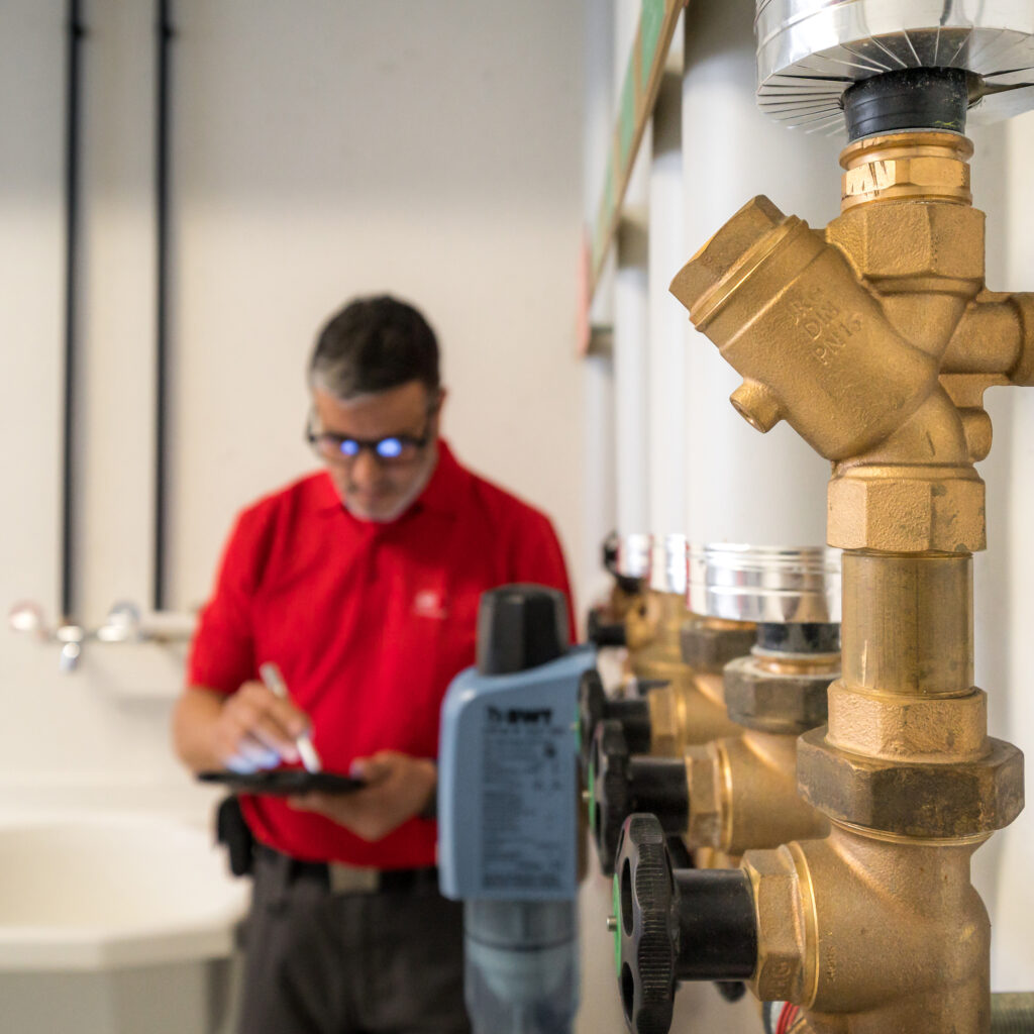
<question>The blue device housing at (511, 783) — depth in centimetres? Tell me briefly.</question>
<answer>Roughly 119.4 cm.</answer>
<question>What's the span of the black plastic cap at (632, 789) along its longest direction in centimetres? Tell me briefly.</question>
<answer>I'd say 7.2 cm.</answer>
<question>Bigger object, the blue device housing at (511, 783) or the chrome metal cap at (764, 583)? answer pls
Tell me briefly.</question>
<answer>The blue device housing is the bigger object.</answer>
